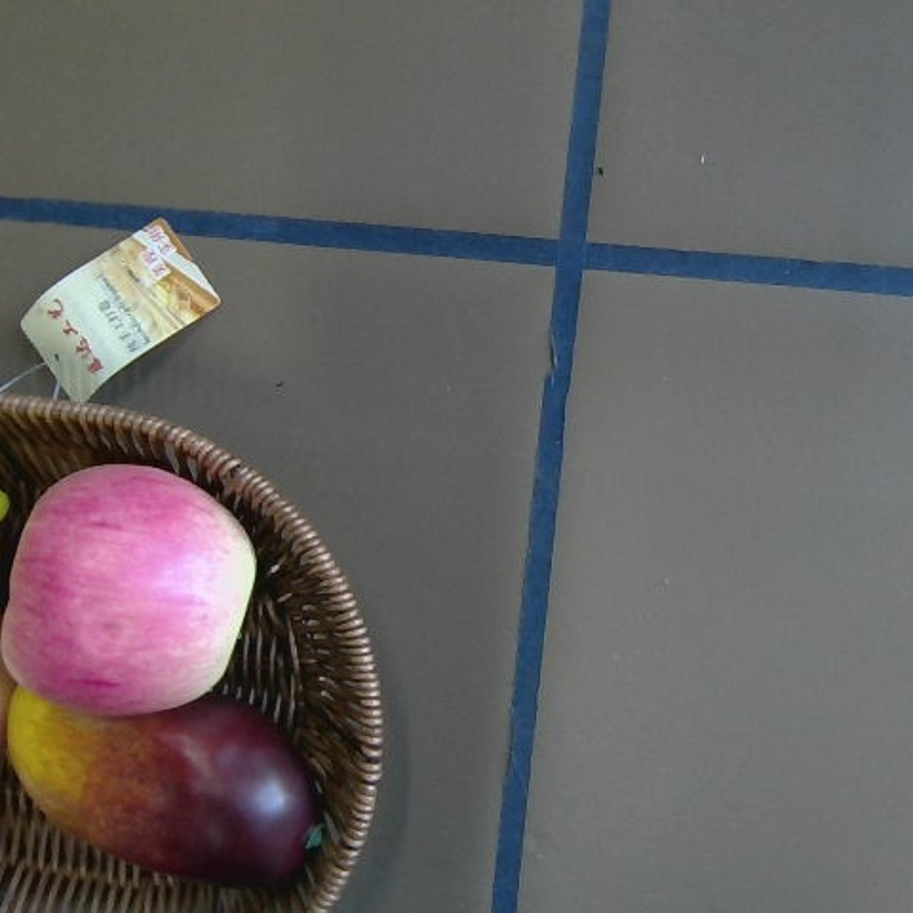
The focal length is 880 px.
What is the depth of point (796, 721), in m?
0.34
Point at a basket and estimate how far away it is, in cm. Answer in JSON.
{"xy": [303, 664], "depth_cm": 34.6}
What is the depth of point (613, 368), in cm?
33.5
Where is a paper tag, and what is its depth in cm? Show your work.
Location: (141, 290)
Endpoints: (86, 264), (147, 349)
Apparent size = sqrt((147 - 86)^2 + (349 - 264)^2) = 105 px
True size ≈ 4.2 cm
Distance from the camera = focal length * true size / apparent size = 880 * 4.2 / 105 = 35.2 cm
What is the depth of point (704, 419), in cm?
33.3
